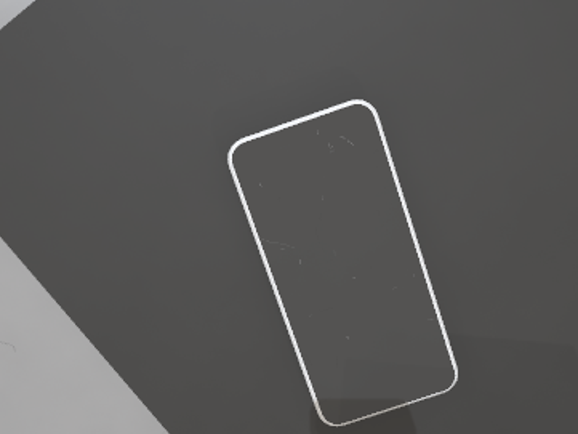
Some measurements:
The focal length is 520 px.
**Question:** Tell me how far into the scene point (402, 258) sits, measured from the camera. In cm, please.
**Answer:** 24.7 centimeters

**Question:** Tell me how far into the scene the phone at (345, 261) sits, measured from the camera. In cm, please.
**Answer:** 24.7 centimeters

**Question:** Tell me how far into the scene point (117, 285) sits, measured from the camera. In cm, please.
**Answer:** 25.7 centimeters

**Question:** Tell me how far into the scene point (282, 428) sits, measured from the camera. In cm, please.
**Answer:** 26.8 centimeters

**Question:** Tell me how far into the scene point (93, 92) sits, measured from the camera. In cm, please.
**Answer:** 24.3 centimeters

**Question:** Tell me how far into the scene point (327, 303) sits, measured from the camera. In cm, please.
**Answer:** 25.0 centimeters

